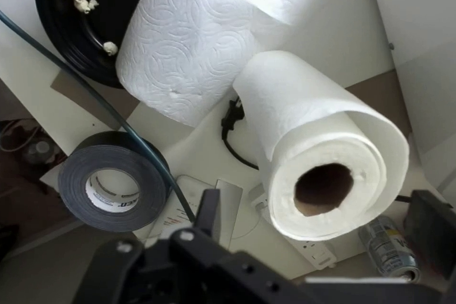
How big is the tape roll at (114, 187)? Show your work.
True size ≈ 15.0 cm
Edges: (79, 145), (141, 227)
Apparent size = sqrt((141 - 79)^2 + (227 - 145)^2) = 103 px
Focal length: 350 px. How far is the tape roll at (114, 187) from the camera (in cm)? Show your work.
Depth = focal length * true size / apparent size = 350 * 15.0 / 103 = 51.0 cm
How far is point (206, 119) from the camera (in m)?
0.508
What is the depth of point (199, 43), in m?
0.412
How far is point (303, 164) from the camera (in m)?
0.235
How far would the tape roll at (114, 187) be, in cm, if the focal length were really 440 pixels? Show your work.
Depth = focal length * true size / apparent size = 440 * 15.0 / 103 = 64.1 cm
